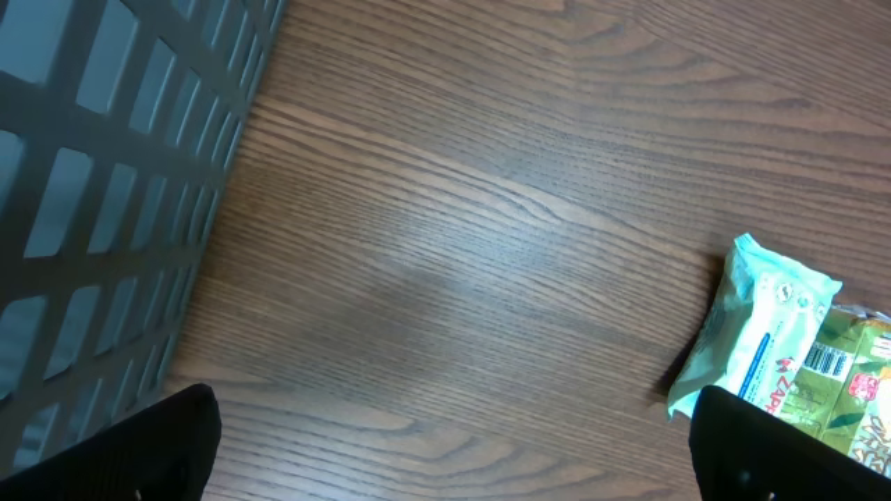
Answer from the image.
Which is nearer the fingertip pads, the green packet near x=837, y=408 or the long packet near x=771, y=304?
long packet
